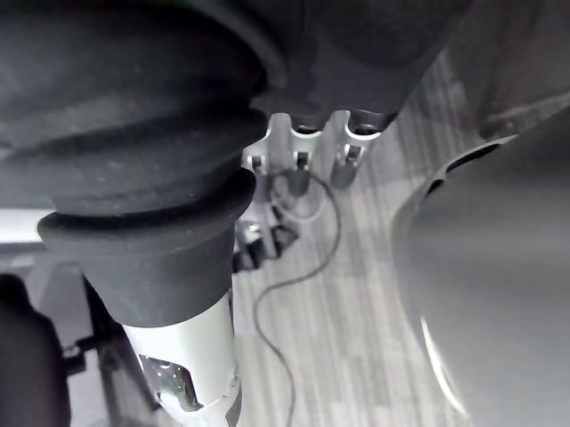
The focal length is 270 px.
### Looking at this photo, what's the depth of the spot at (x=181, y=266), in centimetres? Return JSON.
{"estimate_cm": 6.9}

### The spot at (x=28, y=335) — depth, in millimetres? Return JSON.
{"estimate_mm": 547}

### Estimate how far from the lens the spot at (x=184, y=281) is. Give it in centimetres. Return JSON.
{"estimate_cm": 7.4}

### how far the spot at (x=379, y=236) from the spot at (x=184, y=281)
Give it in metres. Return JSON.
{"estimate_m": 0.587}

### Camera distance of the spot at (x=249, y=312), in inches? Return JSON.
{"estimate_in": 31.3}

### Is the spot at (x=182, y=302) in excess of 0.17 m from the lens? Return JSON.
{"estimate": false}

